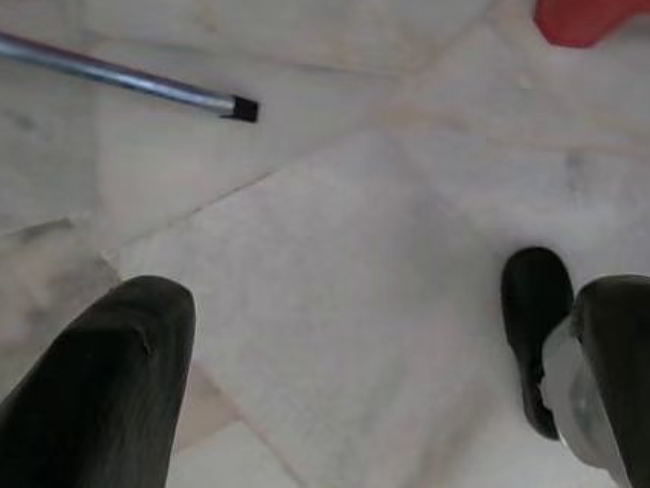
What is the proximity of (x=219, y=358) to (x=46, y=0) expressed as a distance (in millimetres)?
418

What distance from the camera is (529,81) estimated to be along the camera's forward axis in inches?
23.98

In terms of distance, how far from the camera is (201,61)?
643mm

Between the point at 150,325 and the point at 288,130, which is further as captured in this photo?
the point at 288,130

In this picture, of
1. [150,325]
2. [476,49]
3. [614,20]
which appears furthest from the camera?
[476,49]

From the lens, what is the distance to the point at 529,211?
0.618 m

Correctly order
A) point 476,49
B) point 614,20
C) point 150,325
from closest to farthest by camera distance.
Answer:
point 150,325, point 614,20, point 476,49

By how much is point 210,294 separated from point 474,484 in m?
0.342

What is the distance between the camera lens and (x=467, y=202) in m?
0.623

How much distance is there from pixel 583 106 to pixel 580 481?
38.0cm

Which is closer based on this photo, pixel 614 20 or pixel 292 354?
pixel 614 20

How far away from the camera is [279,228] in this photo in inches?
25.42

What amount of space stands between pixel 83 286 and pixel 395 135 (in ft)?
1.218

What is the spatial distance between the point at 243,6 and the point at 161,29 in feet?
0.293

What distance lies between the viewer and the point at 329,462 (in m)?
0.653

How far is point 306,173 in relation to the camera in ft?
2.095

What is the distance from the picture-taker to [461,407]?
63.2cm

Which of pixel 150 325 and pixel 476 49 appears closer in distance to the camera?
pixel 150 325

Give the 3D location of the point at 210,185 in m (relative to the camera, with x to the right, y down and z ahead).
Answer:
(-0.119, -0.060, 0.651)

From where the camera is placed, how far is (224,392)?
664 millimetres

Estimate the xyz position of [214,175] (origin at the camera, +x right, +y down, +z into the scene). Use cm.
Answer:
(-11.4, -7.1, 64.9)

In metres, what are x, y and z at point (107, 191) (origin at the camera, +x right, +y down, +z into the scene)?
(-0.230, -0.055, 0.665)

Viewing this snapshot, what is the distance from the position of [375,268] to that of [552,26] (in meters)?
0.287
